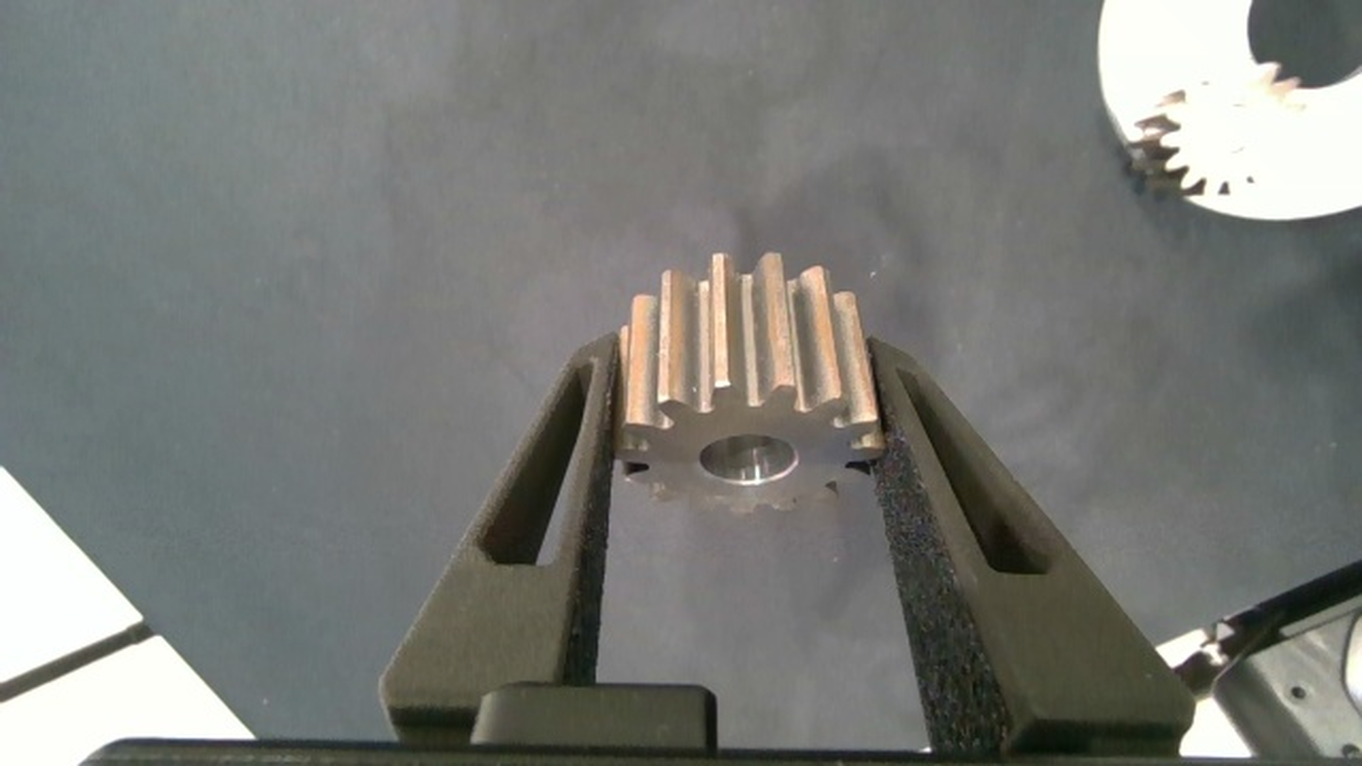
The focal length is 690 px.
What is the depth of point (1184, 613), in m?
0.31
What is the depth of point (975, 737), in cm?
7.2
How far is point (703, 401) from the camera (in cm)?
10.4
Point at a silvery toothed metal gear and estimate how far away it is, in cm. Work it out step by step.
Pixel: (750, 411)
Endpoints: (620, 387), (871, 377)
Apparent span = √((871 − 620)² + (387 − 377)²) = 251 px
Actual span ≈ 3.9 cm
Distance = focal length × actual span / apparent span = 690 × 3.9 / 251 = 10.7 cm
